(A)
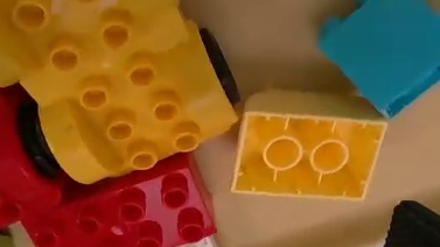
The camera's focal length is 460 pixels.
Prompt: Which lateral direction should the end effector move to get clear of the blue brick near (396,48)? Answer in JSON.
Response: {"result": "left"}

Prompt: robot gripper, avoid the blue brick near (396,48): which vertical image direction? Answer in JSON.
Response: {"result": "down"}

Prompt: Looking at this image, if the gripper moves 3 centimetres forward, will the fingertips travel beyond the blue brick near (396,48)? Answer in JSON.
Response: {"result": false}

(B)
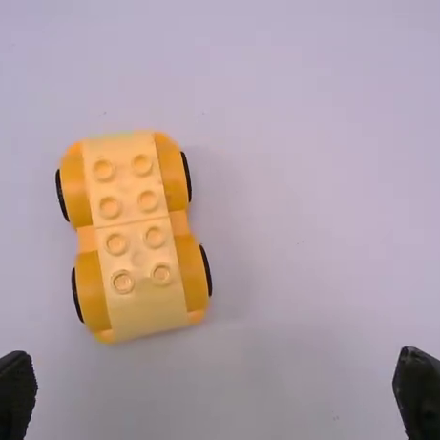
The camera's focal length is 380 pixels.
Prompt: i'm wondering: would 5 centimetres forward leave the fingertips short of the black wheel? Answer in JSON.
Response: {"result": true}

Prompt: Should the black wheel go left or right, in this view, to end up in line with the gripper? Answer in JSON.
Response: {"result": "right"}

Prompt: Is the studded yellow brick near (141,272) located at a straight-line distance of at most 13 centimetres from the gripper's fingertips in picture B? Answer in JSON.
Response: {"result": true}

